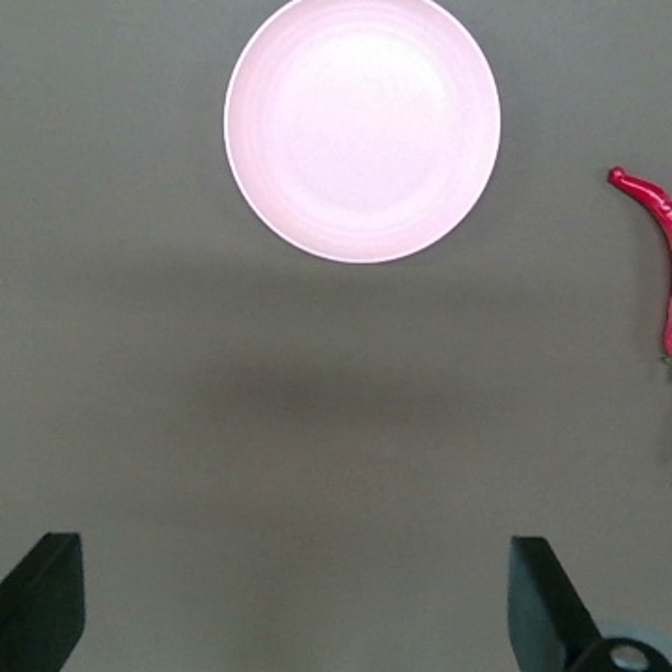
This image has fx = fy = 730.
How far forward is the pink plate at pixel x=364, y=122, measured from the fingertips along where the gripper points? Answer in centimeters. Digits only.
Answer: 38.3
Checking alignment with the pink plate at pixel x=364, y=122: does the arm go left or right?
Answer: right
